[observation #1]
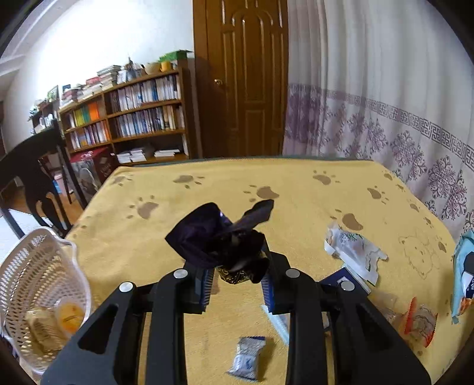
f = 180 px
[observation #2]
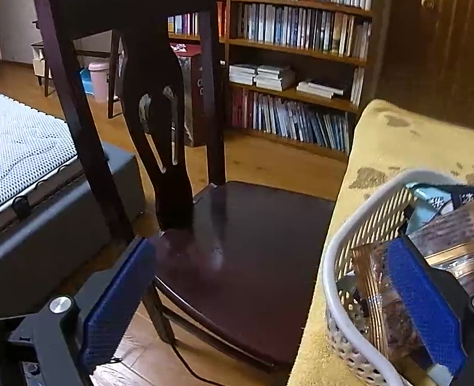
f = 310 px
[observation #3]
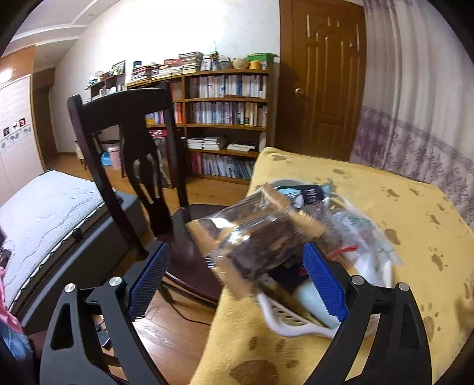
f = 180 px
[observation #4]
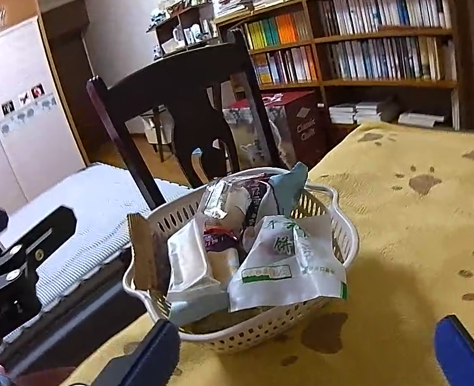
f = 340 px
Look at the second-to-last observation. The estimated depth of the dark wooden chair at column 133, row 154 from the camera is 496 millimetres.
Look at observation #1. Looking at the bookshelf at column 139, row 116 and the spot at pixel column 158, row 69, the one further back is the bookshelf at column 139, row 116.
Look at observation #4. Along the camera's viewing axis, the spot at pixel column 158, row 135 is 3393 millimetres out.
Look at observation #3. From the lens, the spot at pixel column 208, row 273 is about 506 millimetres away.
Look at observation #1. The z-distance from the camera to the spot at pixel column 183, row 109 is 1303 millimetres.
